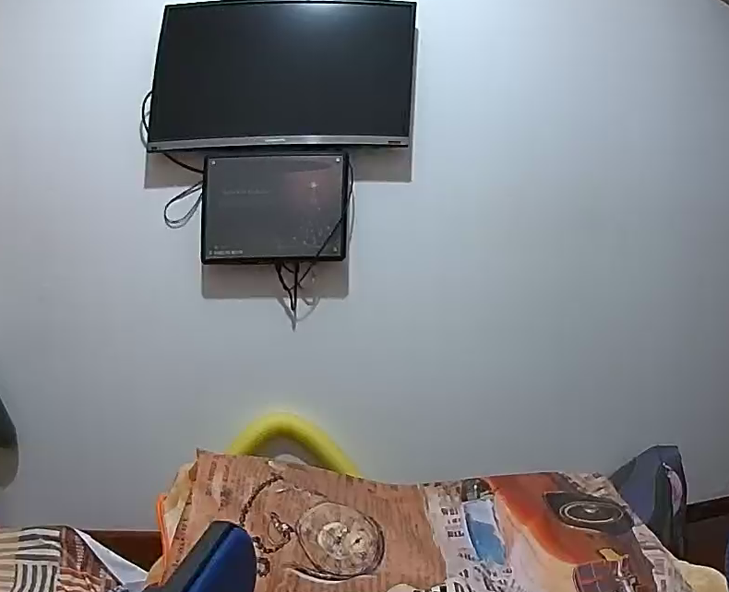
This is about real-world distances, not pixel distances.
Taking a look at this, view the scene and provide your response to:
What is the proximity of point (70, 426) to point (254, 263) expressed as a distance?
75.1cm

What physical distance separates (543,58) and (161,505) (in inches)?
61.22

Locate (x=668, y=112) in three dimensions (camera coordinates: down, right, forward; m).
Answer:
(-0.643, 0.962, 1.617)

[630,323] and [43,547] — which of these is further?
[630,323]

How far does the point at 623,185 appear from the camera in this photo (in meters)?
1.620

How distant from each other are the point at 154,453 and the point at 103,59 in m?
1.162

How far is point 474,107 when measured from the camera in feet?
5.161

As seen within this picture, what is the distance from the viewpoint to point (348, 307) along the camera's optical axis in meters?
1.580

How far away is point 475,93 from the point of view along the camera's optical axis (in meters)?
1.573

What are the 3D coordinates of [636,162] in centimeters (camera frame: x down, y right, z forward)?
(-44.5, 83.4, 161.9)

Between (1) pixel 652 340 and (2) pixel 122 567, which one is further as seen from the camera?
(1) pixel 652 340

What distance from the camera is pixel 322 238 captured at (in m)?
1.492

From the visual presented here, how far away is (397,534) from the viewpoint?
77.2 centimetres

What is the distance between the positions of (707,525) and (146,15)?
2592 millimetres

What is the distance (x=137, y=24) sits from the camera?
147.7 cm

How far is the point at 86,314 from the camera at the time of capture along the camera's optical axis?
1517 millimetres

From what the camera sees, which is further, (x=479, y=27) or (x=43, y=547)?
(x=479, y=27)

